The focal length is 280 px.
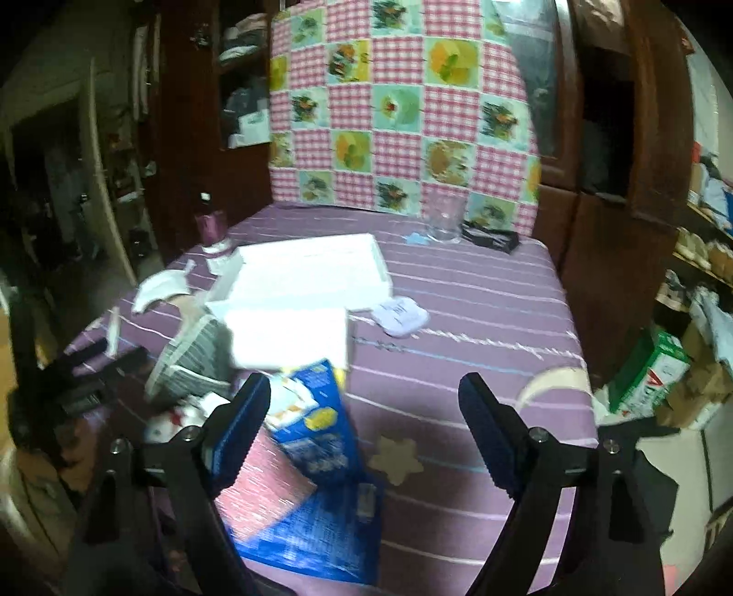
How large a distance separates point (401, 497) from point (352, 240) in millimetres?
434

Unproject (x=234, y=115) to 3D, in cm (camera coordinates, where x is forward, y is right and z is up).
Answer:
(79.4, -47.8, 69.4)

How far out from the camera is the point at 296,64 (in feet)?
1.755

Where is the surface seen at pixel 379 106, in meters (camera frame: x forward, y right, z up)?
(0.545, 0.036, 0.459)

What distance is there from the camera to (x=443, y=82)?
0.444 metres

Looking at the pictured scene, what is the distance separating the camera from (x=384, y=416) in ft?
0.857

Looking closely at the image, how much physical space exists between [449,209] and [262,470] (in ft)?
1.804

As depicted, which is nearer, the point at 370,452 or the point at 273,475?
the point at 273,475

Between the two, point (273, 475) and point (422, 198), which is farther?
point (422, 198)

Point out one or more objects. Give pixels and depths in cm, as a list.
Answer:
- cream star (396, 459): 22.3 cm
- blue printed packet (316, 436): 22.1 cm
- slippers (193, 362): 23.5 cm
- box (303, 275): 48.4 cm

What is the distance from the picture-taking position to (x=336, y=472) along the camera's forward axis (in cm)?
20.1

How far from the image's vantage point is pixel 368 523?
0.557ft

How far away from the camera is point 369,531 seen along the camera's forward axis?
164 millimetres

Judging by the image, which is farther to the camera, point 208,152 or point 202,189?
point 202,189

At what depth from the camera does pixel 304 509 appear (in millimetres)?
173

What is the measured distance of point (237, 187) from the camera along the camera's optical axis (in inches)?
36.46

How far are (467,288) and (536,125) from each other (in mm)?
470

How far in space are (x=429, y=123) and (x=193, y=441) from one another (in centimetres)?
66.9
